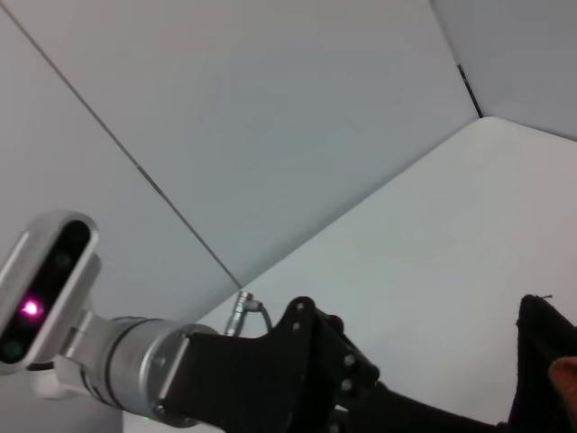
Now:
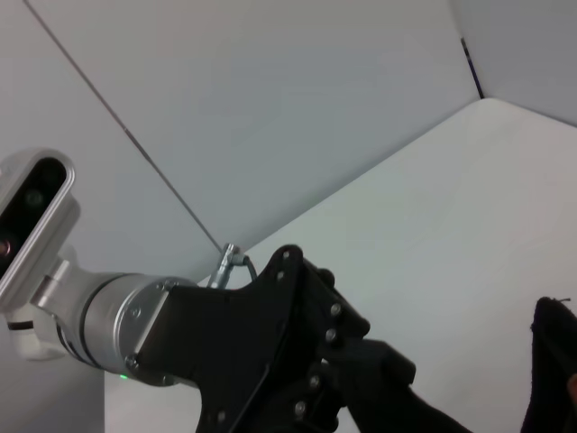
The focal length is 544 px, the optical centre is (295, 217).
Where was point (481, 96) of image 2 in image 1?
[480, 116]
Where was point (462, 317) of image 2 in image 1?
[470, 333]
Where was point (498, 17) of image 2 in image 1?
[489, 39]
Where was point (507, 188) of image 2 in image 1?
[508, 204]
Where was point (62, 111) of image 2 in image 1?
[74, 152]
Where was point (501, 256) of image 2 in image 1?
[506, 271]
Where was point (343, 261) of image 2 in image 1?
[352, 283]
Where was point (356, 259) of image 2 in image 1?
[364, 281]
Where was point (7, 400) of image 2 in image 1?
out of view
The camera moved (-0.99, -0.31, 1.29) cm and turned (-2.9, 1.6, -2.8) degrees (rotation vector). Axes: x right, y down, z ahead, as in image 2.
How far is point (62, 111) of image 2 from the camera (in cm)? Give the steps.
Match in image 1: (74, 152)
Lens distortion: small
With the camera's turn undone = (74, 152) rotated by (2.9, -1.6, 2.8) degrees = (58, 112)
Parallax in x = 58 - 62 = -4 px, too small to triangulate
Depth ≈ 60.8 cm
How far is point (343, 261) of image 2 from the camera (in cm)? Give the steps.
Match in image 1: (352, 283)
Lens distortion: small
With the camera's turn undone = (352, 283) rotated by (2.9, -1.6, 2.8) degrees = (334, 257)
Parallax in x = 334 - 343 = -9 px, too small to triangulate
Depth ≈ 60.6 cm
